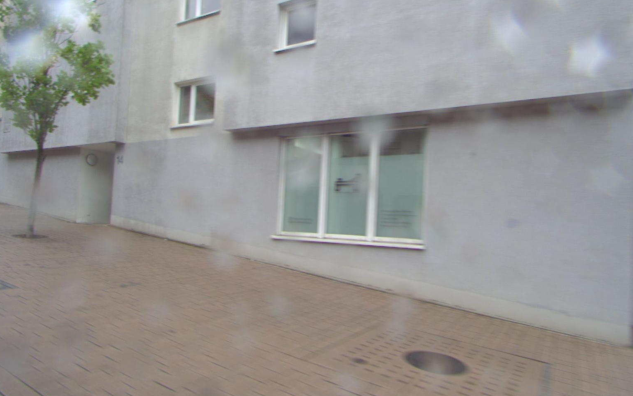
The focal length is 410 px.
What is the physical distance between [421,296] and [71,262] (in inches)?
240

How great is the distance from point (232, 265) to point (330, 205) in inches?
91.1

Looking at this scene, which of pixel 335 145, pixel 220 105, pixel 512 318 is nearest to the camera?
pixel 512 318

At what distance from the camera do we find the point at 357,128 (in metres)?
8.13

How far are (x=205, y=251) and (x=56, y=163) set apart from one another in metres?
8.01

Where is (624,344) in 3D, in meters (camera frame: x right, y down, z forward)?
(4.33, 1.98, 5.49)

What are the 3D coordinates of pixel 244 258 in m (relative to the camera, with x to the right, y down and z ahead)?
(-1.62, 1.33, 9.25)

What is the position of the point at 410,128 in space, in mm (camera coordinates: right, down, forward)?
(1773, -1245, 7657)

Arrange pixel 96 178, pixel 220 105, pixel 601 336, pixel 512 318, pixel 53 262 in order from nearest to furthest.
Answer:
1. pixel 601 336
2. pixel 512 318
3. pixel 53 262
4. pixel 220 105
5. pixel 96 178

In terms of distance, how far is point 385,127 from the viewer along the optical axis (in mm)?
7810

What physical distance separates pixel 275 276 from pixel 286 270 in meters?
0.69

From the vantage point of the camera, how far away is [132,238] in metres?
10.3

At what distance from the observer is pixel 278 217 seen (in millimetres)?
9105

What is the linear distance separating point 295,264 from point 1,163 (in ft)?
47.3

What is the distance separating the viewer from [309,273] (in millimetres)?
8275

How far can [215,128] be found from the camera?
33.6 ft

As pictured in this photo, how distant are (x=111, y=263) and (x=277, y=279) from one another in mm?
2922

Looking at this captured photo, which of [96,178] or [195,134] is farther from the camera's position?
[96,178]

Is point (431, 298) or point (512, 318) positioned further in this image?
point (431, 298)

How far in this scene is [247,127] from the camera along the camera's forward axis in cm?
927

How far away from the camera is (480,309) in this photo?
659 cm

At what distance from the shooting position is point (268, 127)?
9091 mm

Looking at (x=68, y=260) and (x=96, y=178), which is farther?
(x=96, y=178)
